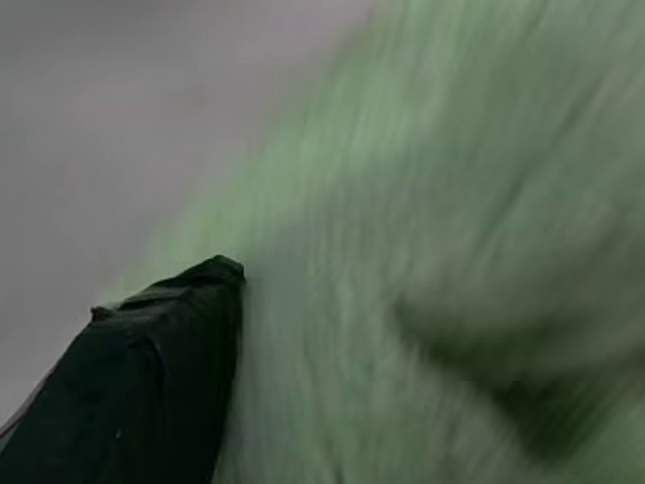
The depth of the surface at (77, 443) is 65 millimeters.
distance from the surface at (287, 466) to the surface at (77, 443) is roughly 27 millimeters
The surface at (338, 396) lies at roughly 87 millimeters from the camera.
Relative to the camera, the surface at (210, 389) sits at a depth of 90 millimeters.
